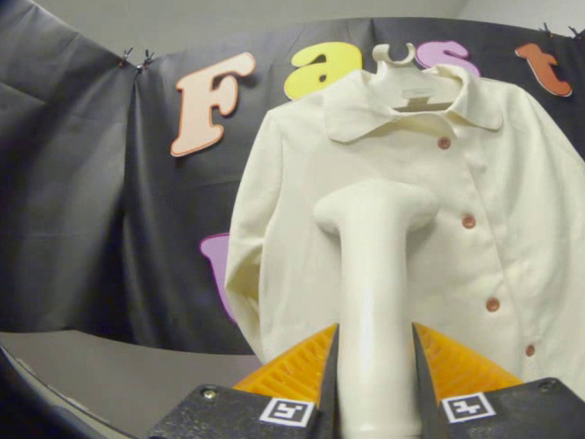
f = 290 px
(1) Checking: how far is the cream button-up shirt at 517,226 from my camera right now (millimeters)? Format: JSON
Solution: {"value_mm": 239}
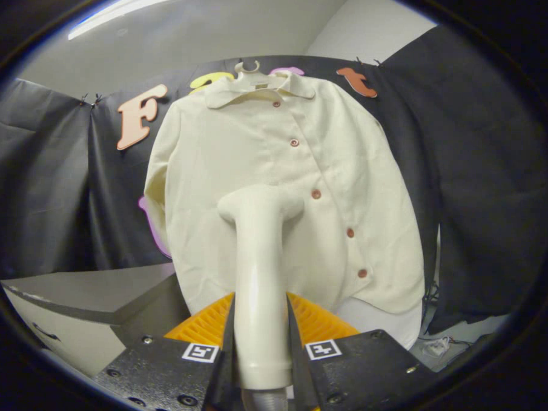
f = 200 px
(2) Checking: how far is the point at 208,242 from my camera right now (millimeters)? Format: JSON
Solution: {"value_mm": 252}
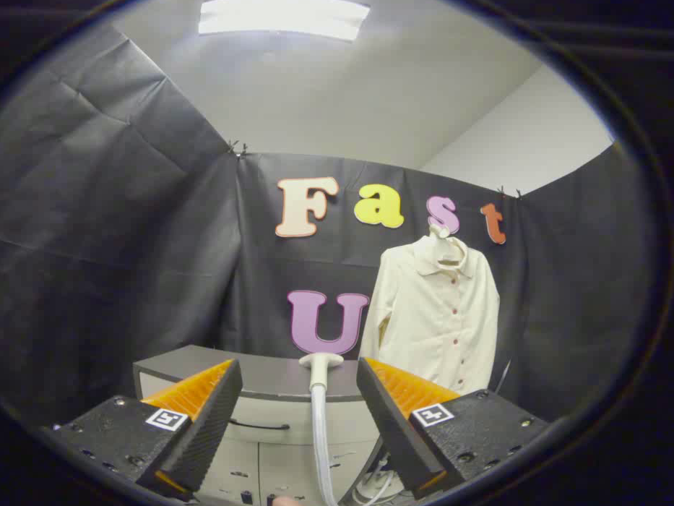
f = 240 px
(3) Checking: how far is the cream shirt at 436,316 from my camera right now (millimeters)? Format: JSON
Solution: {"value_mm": 563}
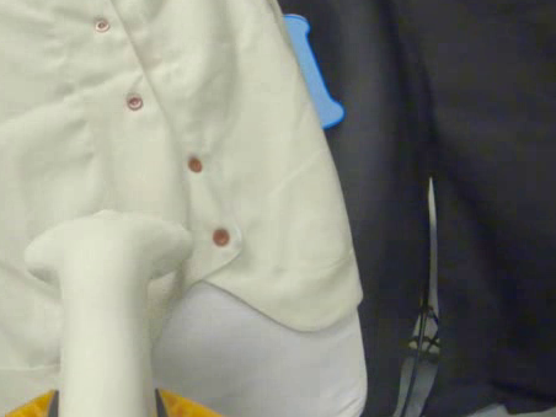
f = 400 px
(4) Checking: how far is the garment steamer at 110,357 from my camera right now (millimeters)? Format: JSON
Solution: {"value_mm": 116}
